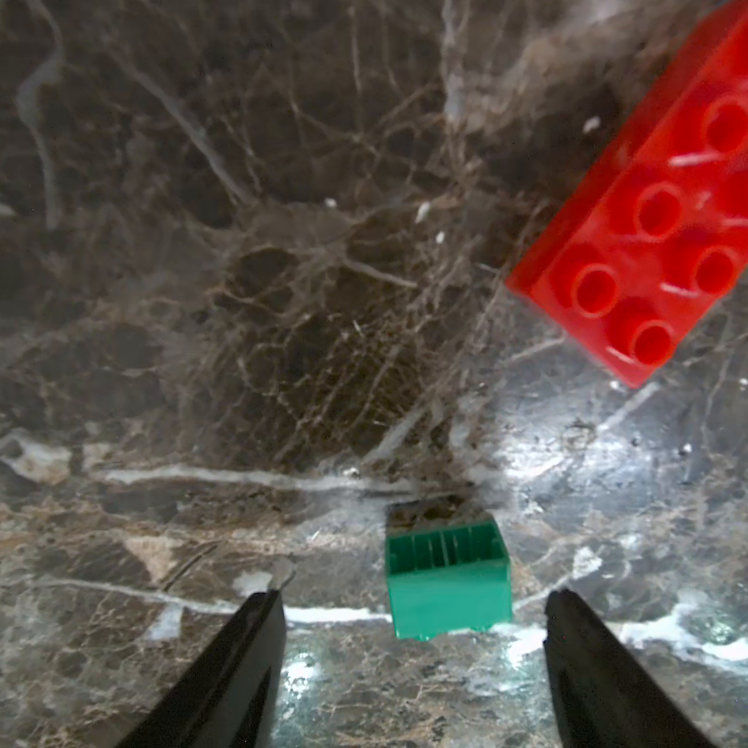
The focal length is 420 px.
Question: If a scanner read this picture from top to bottom, which of the dark-green brick seen at x=444, y=575 or the red brick seen at x=686, y=194 would get scanned last?
Answer: the dark-green brick

Question: From the camera's viewpoint, on which side of the dark-green brick seen at x=444, y=575 is the red brick seen at x=686, y=194 located: left or right?
Answer: right

Question: After turning this image a quarter turn clockwise, is the dark-green brick seen at x=444, y=575 above or below the red brick seen at x=686, y=194?
Answer: above

